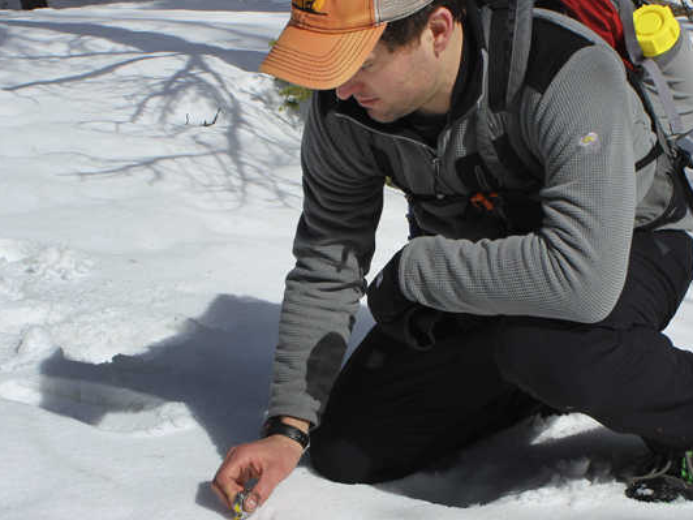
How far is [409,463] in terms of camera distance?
7.81 ft

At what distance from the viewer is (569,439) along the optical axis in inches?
96.5

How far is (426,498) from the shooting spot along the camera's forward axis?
2299 mm

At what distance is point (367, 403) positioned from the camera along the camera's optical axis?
7.86 ft

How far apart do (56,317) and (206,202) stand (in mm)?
1174

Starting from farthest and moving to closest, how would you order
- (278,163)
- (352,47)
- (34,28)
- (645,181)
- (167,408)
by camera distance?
(34,28) → (278,163) → (167,408) → (645,181) → (352,47)

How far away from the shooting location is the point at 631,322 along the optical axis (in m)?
2.01

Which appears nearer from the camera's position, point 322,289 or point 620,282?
point 620,282

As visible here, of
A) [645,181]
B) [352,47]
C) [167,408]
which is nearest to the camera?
[352,47]

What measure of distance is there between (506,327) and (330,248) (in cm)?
50

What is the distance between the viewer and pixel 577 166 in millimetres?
1733

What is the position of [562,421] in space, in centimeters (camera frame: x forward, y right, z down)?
(254, 60, 45)

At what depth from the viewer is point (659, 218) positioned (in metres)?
2.20

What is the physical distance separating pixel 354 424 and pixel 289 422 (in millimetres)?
265

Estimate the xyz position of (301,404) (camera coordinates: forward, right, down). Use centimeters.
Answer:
(212, -10, 33)

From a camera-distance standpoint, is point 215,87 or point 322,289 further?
point 215,87

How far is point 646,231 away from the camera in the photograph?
2206mm

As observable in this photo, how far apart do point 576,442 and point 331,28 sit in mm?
1314

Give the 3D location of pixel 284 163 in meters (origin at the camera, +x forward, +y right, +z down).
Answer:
(4.58, -0.30, -0.48)

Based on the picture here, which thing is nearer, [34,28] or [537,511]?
[537,511]

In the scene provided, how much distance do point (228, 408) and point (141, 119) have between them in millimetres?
2465

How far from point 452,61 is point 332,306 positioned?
0.68 meters

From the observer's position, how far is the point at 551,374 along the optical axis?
193 cm
